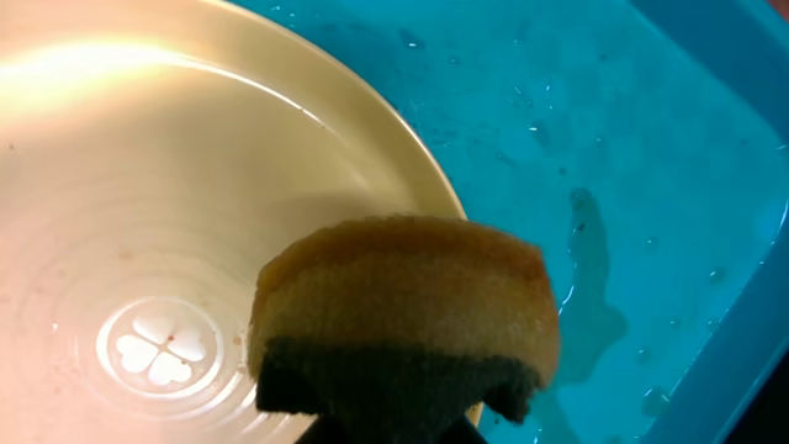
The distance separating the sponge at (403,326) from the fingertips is 1.1 inches.
